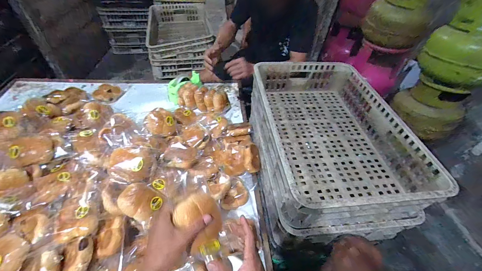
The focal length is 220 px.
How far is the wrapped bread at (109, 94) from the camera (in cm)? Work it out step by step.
Edges: (94, 90), (121, 96)
Physical span ≈ 14.1 cm
Apparent span = √((121 − 94)² + (96 − 90)²) = 28 px
Distance = focal length × physical span ÷ apparent span = 220 × 14.1 ÷ 28 = 110.8 cm
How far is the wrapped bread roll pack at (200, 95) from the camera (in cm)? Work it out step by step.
Edges: (177, 93), (230, 103)
Physical span ≈ 26.4 cm
Apparent span = √((230 − 177)² + (103 − 93)²) = 54 px
Distance = focal length × physical span ÷ apparent span = 220 × 26.4 ÷ 54 = 107.6 cm
